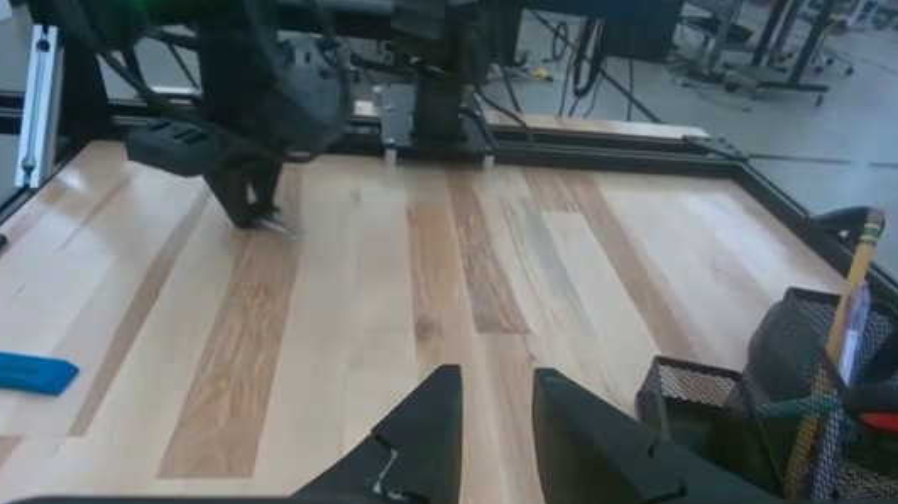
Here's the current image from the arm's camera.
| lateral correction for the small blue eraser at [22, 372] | Left |
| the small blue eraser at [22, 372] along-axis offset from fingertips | 17.4 cm |
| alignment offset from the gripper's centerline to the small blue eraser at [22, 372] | Left by 24.9 cm, down by 9.3 cm |
